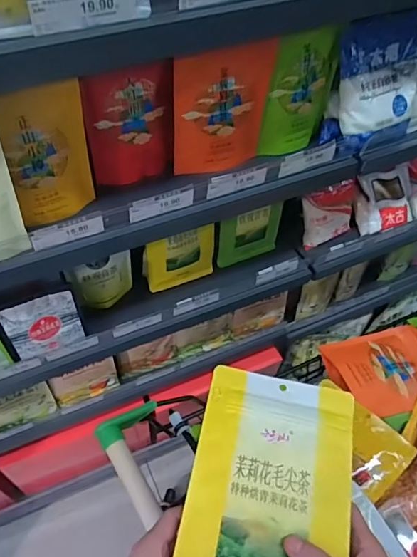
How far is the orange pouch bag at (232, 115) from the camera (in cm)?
65.6
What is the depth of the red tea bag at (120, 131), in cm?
65.2
